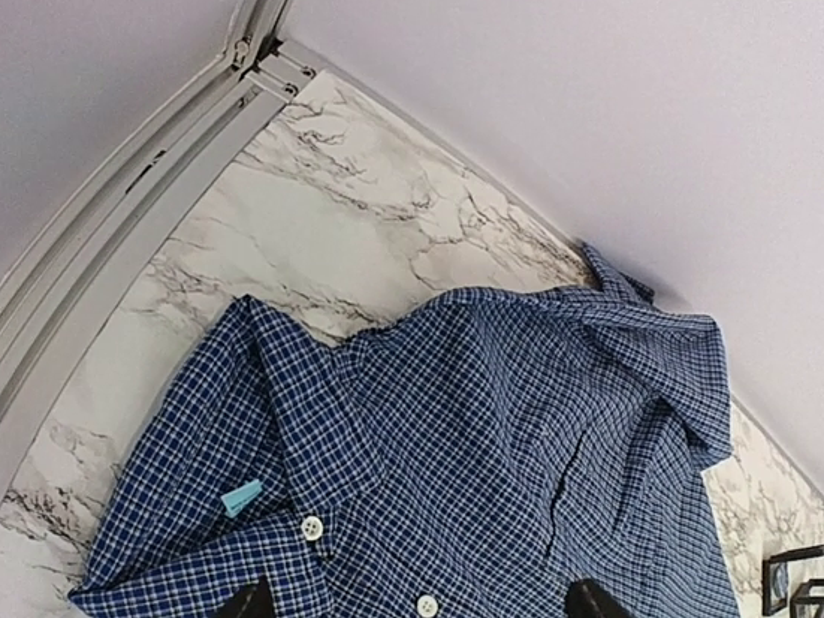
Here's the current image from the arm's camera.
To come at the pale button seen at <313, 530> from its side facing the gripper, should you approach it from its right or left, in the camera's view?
right
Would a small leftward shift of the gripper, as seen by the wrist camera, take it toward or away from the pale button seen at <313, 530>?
toward
